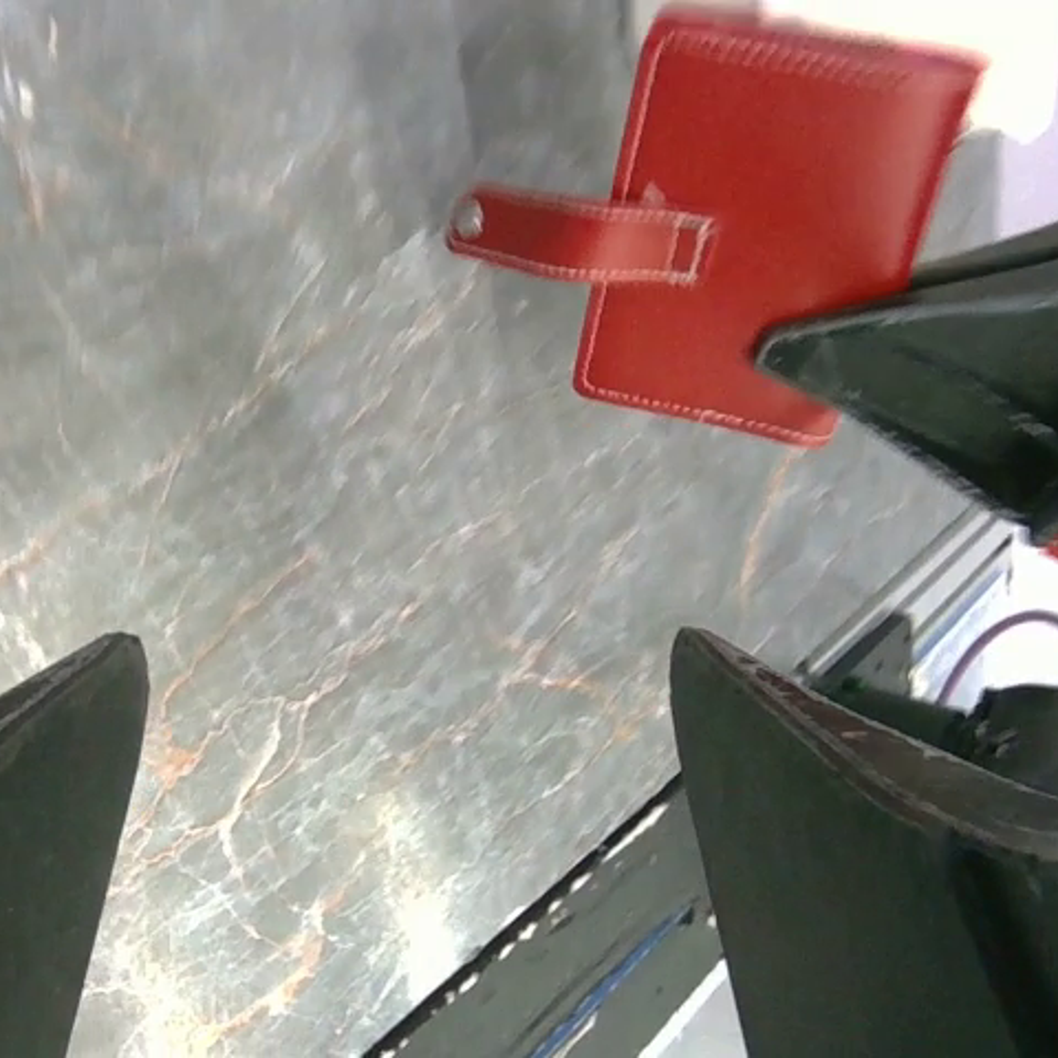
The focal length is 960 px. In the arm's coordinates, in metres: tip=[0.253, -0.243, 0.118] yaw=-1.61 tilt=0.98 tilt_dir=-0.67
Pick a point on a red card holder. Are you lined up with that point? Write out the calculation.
Red card holder: pixel (754, 230)
Spot straight below the gripper: (102, 561)
Offset right in the image ≈ 0.133 m
Offset up in the image ≈ 0.080 m
Image right, in the arm's axes = (cos(yaw), sin(yaw)) = (cos(-1.61), sin(-1.61)) = (-0.039, -0.999)
Image up, in the arm's axes = (-sin(yaw), cos(yaw)) = (0.999, -0.039)
Move = offset right × image right + offset up × image up = 0.133 × (-0.039, -0.999) + 0.080 × (0.999, -0.039) = (0.075, -0.136) m
New position = tip + move = (0.253, -0.243) + (0.075, -0.136) = (0.328, -0.379) m
Length of the move = √(0.075² + (-0.136)²) = 0.155 m
Lined up (within 0.02 m)? 0.155 ≥ 0.02, so no
